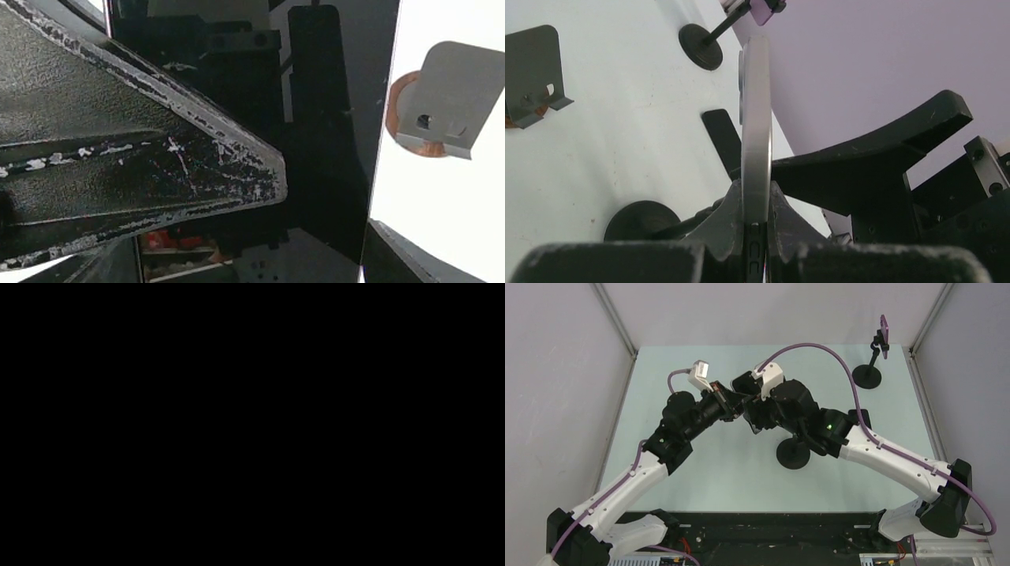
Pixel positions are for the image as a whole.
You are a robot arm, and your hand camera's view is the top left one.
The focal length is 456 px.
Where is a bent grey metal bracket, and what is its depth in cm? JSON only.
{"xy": [452, 101], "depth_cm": 38.5}
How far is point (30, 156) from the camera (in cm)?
10.0
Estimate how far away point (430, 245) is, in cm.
41.8
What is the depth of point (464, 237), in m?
0.419
